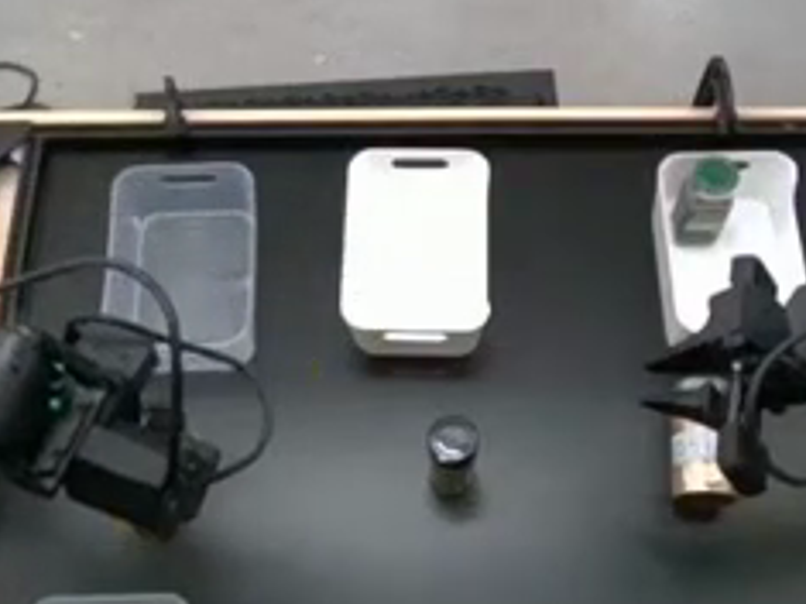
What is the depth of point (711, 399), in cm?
78.9
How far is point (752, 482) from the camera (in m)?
0.756
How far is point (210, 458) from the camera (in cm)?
75.5
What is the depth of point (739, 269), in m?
0.833
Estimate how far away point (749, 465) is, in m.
0.746
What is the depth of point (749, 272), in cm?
82.8
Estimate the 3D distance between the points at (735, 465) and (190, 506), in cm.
37.4
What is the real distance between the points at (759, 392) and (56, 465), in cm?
48.0
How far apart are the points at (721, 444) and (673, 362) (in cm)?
11.5
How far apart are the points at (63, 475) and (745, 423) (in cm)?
45.2
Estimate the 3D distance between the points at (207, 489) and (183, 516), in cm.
2.6
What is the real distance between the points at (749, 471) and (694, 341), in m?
0.126
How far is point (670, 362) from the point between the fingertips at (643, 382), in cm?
2.7
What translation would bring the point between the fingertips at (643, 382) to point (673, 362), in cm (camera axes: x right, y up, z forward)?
2.4, 1.6, -0.1
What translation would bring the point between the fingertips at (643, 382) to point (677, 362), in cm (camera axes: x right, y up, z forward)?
2.7, 1.6, -0.1
